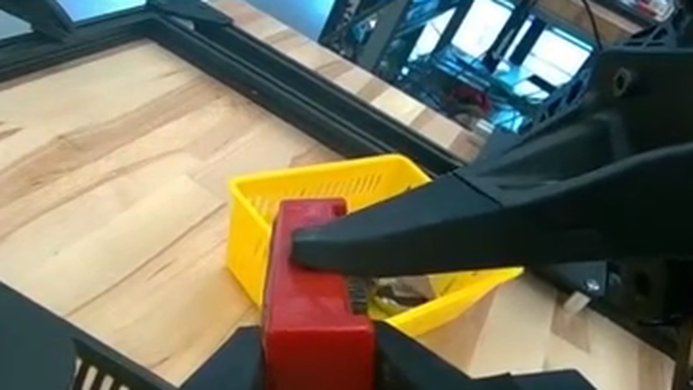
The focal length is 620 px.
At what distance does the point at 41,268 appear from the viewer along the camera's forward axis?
0.30m

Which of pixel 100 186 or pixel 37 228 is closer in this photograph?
pixel 37 228

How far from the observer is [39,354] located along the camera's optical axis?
0.15 meters

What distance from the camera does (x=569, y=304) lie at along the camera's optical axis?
1.554 ft

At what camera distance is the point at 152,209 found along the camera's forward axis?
1.210 feet

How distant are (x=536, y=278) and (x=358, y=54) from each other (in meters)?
1.44

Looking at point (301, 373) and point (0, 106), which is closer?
point (301, 373)

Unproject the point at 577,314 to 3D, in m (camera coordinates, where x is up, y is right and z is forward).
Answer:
(-0.089, 0.167, 0.477)

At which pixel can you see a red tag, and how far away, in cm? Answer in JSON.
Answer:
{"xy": [312, 368], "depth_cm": 9.0}

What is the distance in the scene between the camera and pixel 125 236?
1.119 feet

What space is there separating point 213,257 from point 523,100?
2.65 m

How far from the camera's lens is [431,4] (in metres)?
2.53

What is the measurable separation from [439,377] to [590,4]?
1.69m

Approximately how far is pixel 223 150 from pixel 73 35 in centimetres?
14.4

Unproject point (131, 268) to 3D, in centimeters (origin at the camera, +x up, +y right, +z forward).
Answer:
(-4.0, -11.7, 32.3)

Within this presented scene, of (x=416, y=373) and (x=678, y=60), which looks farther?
(x=678, y=60)

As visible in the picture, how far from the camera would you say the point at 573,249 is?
0.346ft

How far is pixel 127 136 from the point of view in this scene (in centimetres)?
41.5
